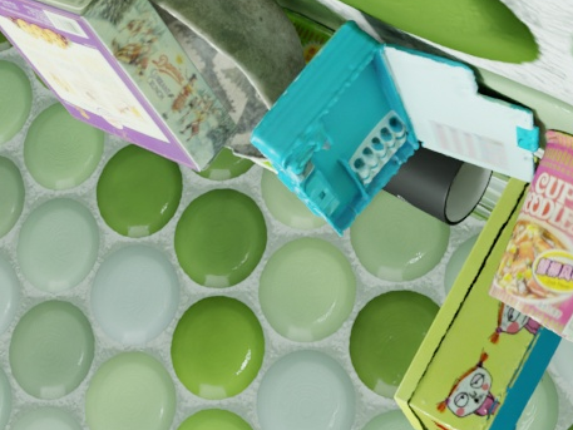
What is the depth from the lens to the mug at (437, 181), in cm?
102.2
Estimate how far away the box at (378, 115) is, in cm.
74.0
